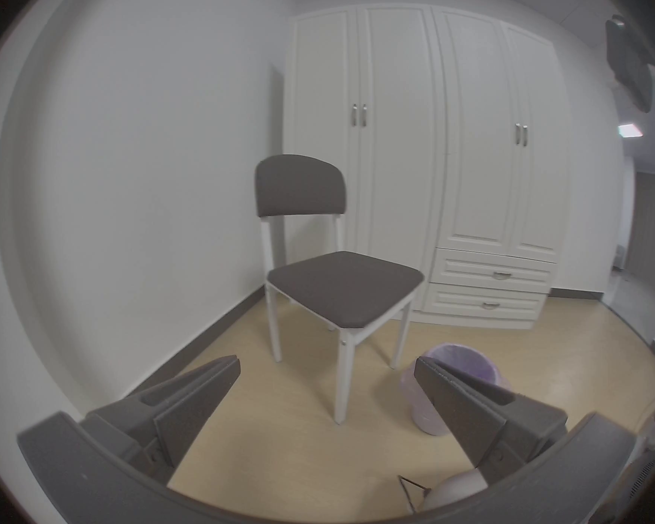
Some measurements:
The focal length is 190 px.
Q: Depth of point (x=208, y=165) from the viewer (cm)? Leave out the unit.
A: 73.0
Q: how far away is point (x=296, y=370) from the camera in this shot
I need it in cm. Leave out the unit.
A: 72.2
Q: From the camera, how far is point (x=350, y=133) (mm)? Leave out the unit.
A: 806
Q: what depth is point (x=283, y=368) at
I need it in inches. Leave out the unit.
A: 28.6
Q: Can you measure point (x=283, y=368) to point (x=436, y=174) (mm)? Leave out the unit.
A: 1078
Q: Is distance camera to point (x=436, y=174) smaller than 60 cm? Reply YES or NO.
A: NO
